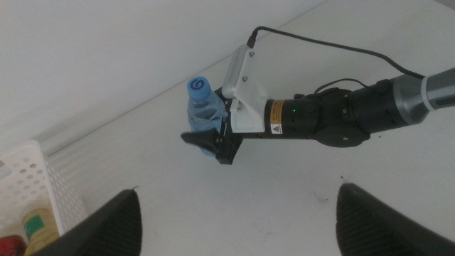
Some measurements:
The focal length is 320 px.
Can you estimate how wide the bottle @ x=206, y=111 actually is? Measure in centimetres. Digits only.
5.1

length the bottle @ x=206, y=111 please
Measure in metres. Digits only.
0.074

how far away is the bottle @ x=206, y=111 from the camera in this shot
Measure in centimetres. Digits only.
44.8

